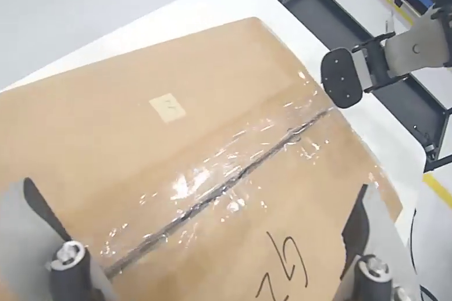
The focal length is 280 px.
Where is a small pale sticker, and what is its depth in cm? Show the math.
Pixel: (165, 105)
Opposite edges: (159, 96), (176, 119)
Apparent size = √((176 - 159)² + (119 - 96)²) = 29 px
Real size ≈ 2.0 cm
Depth = focal length × real size / apparent size = 280 × 2.0 / 29 = 19.3 cm
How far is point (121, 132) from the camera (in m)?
0.168
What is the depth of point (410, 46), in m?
0.249
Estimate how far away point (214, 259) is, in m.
0.162
